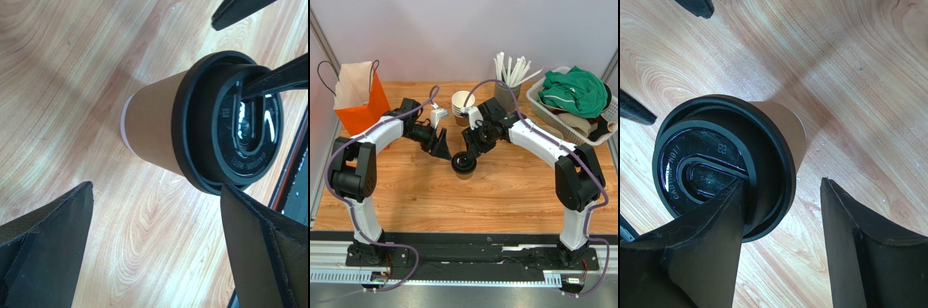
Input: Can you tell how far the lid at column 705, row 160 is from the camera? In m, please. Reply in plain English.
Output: Roughly 0.14 meters from the viewpoint.
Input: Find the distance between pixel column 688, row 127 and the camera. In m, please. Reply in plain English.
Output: The camera is 0.14 meters from pixel column 688, row 127.
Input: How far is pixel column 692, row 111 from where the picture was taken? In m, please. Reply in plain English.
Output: I'd estimate 0.16 meters.
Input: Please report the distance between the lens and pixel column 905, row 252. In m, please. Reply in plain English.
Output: 0.04 meters.
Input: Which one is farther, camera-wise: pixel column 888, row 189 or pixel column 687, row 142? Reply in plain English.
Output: I think pixel column 888, row 189.
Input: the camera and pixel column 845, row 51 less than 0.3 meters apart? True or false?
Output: true
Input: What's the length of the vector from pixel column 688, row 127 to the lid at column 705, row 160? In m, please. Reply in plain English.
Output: Around 0.02 meters, point to point.
